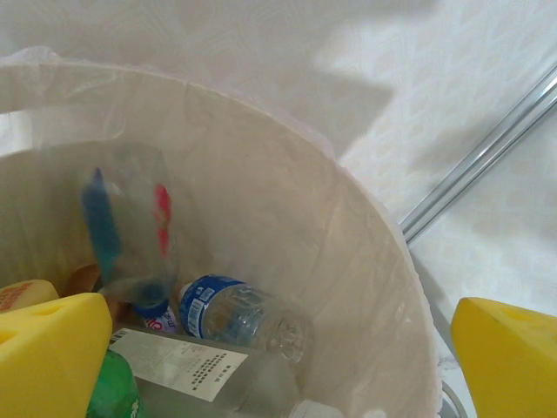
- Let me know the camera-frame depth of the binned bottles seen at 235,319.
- Its depth is about 25.1 cm.
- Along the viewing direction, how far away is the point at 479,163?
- Close to 55.7 cm.
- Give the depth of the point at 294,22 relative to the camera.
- Its depth is about 26.7 cm.
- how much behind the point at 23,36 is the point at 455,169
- About 37.0 cm further away.
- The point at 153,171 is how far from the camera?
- Its depth is about 25.6 cm.
